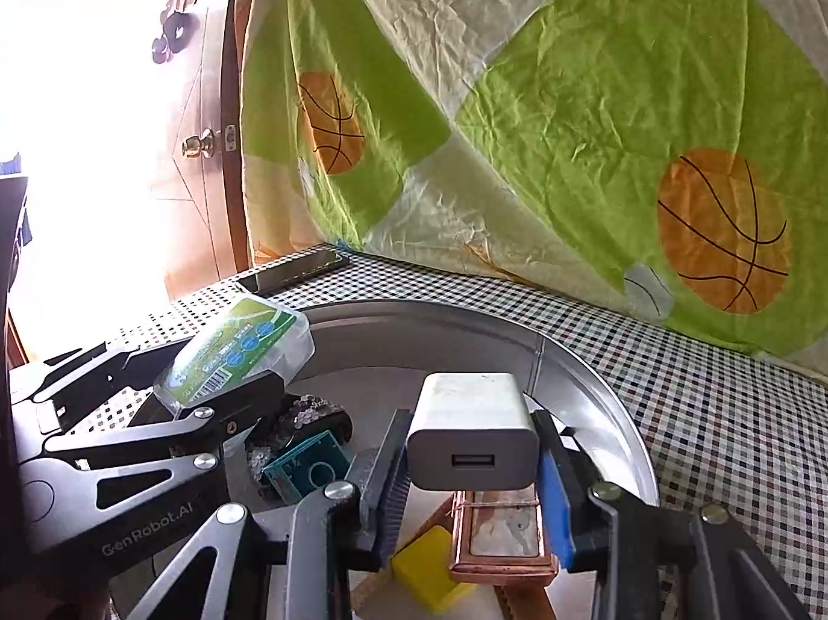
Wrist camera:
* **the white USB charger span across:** 3.5 cm
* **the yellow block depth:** 13.0 cm
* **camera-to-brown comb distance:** 11.1 cm
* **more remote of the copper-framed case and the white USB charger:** the copper-framed case
